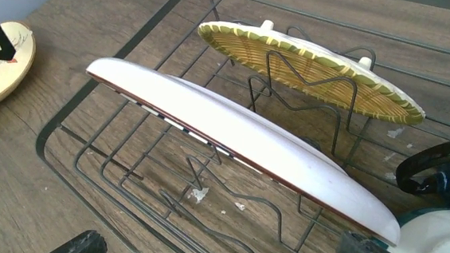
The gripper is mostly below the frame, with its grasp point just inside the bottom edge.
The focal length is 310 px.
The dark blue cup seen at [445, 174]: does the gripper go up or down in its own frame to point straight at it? down
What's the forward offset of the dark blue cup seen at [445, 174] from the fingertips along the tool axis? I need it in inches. 4.7 in
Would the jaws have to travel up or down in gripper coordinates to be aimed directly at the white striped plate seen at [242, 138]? up
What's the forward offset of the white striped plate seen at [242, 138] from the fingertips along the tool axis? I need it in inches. 1.0 in
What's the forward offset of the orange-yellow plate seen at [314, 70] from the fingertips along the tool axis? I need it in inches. 6.8 in
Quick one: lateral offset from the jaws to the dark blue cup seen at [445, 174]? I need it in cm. right: 16.0 cm
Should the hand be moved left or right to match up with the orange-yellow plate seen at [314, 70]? right
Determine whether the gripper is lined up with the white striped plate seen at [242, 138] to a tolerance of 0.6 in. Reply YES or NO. NO
